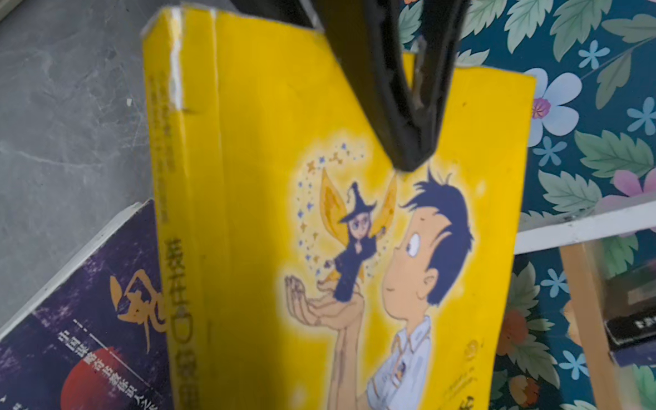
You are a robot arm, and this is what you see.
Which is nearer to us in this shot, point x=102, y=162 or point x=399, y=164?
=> point x=399, y=164
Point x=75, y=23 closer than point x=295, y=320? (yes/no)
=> No
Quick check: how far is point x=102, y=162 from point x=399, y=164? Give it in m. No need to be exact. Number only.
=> 0.19
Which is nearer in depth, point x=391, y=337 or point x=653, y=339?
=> point x=391, y=337
